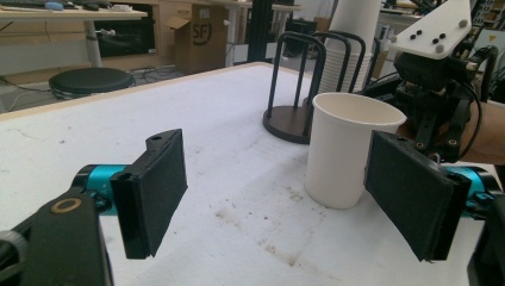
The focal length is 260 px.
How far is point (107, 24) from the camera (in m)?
2.303
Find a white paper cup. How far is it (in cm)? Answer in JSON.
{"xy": [331, 186], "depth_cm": 23.1}
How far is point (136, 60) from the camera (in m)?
2.622
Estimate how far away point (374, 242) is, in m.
0.211
